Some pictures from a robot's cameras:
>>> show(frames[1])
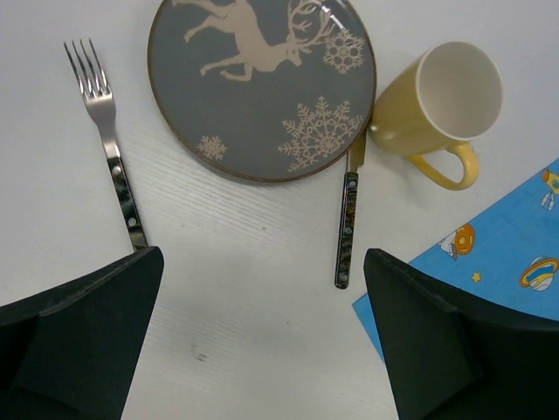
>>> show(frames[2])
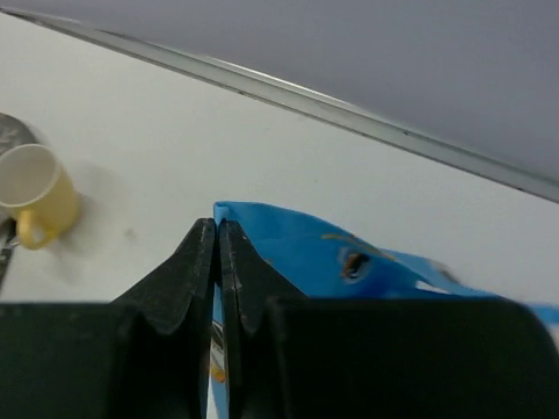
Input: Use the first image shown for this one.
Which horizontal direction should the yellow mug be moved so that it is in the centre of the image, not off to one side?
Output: left
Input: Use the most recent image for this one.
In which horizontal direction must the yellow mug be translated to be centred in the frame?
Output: right
